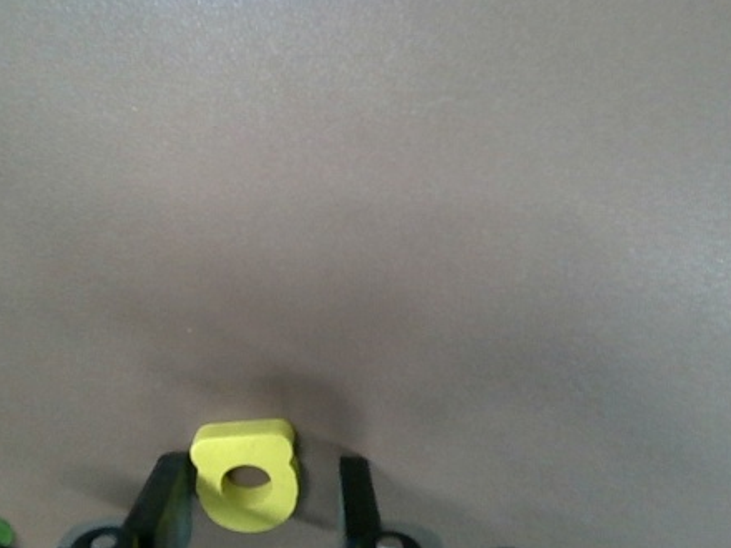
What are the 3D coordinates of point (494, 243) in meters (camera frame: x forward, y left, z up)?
(0.148, -0.029, 0.007)

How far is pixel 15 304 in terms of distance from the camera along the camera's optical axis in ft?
0.479

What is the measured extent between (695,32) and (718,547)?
0.122 m

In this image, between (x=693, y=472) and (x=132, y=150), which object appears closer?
(x=132, y=150)

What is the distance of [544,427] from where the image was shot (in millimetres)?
157

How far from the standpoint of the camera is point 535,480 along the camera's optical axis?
0.160 meters

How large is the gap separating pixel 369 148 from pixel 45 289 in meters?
0.083

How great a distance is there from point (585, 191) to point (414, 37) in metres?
0.051

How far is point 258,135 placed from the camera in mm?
141

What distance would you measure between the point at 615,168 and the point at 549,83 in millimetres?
24

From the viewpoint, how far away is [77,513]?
0.516ft

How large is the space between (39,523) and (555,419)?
13.1cm

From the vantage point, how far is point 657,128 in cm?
14.4

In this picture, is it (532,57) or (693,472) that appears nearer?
(532,57)

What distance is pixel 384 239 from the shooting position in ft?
0.481

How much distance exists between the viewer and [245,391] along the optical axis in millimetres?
153

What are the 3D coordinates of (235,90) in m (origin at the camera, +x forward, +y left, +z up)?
(0.139, 0.029, 0.040)

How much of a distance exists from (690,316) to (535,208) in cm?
4.4

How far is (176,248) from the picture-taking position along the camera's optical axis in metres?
0.145

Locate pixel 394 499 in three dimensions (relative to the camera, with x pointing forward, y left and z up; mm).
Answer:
(160, -7, -55)

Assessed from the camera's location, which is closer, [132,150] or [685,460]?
[132,150]
